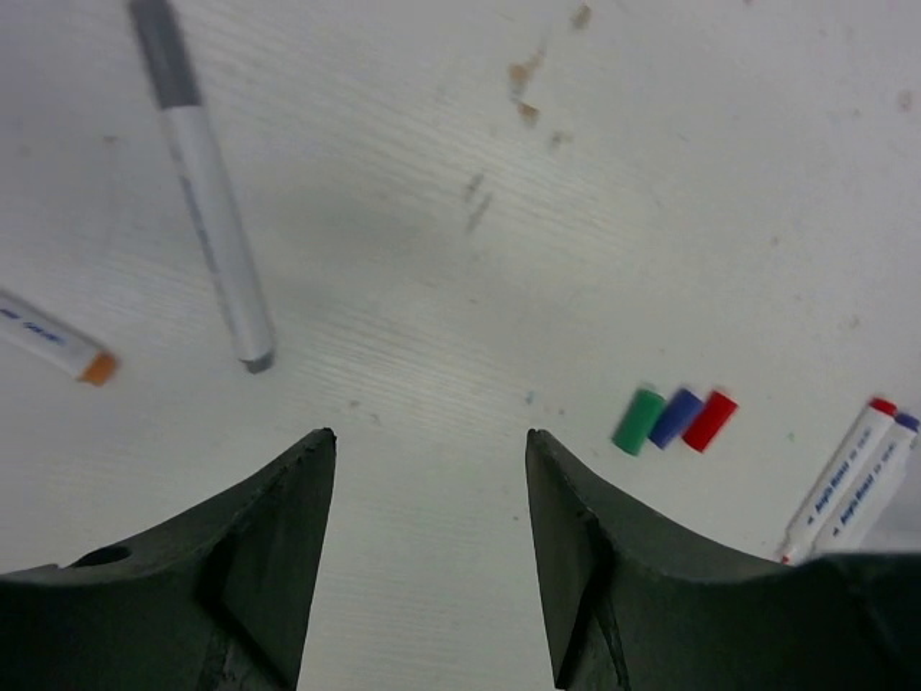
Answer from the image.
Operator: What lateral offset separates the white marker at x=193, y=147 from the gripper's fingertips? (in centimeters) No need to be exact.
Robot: 8 left
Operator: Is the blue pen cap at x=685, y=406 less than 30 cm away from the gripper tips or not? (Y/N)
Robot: Y
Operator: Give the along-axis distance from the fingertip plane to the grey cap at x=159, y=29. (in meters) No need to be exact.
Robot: 0.10
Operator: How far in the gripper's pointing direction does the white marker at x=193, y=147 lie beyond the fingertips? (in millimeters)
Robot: 93
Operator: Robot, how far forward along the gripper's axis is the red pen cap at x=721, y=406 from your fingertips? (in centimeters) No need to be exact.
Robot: 8
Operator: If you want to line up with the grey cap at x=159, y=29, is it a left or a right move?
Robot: left
